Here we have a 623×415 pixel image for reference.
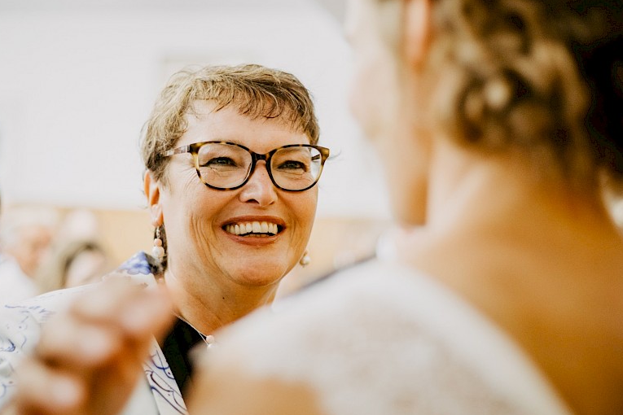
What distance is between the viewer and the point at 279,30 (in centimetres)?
683

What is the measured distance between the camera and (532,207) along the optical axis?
686mm

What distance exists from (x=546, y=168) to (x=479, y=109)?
9 centimetres

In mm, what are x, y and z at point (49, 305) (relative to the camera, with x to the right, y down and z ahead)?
(-499, 187, 1257)

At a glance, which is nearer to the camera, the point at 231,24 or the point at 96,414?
the point at 96,414

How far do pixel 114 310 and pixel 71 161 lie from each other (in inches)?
265

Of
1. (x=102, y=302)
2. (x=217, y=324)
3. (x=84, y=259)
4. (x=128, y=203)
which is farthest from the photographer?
(x=128, y=203)

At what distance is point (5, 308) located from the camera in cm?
124

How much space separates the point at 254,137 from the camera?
1.59 metres

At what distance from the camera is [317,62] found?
6747 millimetres

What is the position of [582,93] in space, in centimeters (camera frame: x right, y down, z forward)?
(27, -11, 68)

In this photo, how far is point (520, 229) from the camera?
0.67 metres

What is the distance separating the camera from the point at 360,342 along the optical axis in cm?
60

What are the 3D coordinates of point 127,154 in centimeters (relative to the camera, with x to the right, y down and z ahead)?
(-190, -55, 687)

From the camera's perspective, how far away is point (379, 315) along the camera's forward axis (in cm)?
61

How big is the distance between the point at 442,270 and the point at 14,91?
7.41m

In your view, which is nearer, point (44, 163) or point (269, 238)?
point (269, 238)

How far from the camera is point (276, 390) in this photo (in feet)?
1.93

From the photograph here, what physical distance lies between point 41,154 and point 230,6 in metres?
2.51

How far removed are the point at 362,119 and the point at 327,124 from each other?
235 inches

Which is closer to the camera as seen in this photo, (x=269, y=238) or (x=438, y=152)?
(x=438, y=152)

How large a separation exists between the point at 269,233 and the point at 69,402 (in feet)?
3.37

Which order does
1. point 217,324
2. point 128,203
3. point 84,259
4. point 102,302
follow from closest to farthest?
point 102,302 < point 217,324 < point 84,259 < point 128,203
